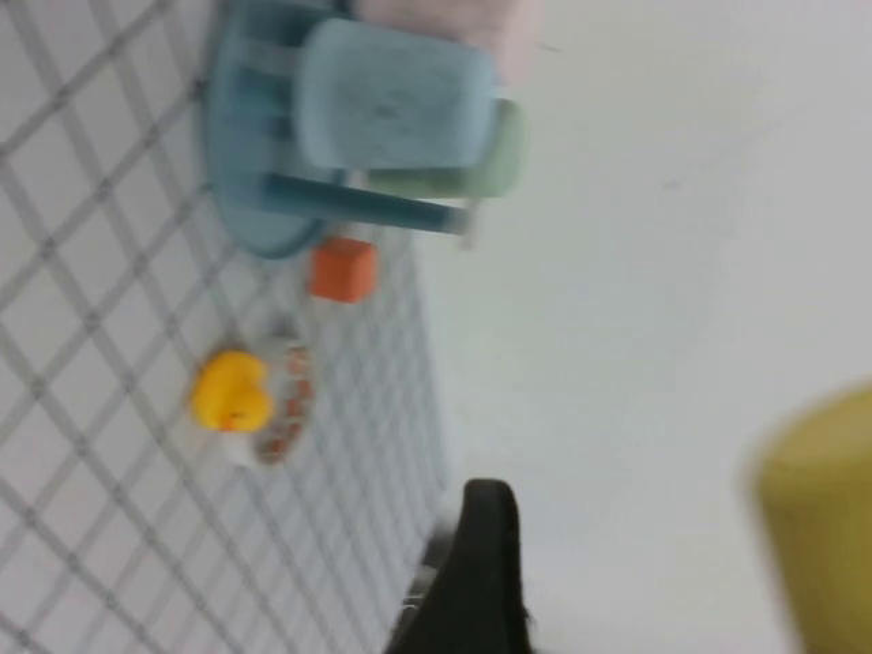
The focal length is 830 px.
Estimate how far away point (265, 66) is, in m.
0.45
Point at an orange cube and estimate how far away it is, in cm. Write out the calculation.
Location: (344, 262)
Edges: (313, 268), (376, 272)
Size in pixels = sqrt((376 - 313)^2 + (272 - 268)^2) = 63 px
Physical size ≈ 4.6 cm
Depth = focal length * physical size / size in pixels = 830 * 4.6 / 63 = 60.6 cm
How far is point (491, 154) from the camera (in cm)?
45.5
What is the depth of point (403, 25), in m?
0.43
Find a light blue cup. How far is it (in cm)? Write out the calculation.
Location: (388, 98)
Edges: (296, 89), (495, 111)
Size in pixels = sqrt((495 - 296)^2 + (111 - 89)^2) = 200 px
Physical size ≈ 9.7 cm
Depth = focal length * physical size / size in pixels = 830 * 9.7 / 200 = 40.3 cm
